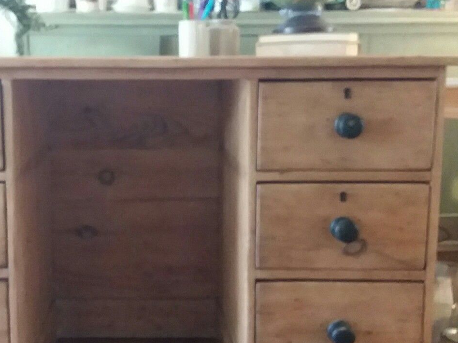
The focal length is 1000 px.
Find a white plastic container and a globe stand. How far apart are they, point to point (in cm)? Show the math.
White plastic container: at (309, 44), depth ≈ 217.9 cm
Globe stand: at (302, 22), depth ≈ 226.2 cm
Offset in the image plane ≈ 6.3 cm
Depth offset = 226.2 - 217.9 = 8.3 cm
Total distance = √(offset in the image plane² + depth offset²) = √(6.3² + 8.3²) = 10.4 cm
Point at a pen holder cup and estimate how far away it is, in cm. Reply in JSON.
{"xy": [208, 38], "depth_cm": 223.8}
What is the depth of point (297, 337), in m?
2.092
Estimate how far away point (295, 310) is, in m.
2.085
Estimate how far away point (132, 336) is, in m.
2.626
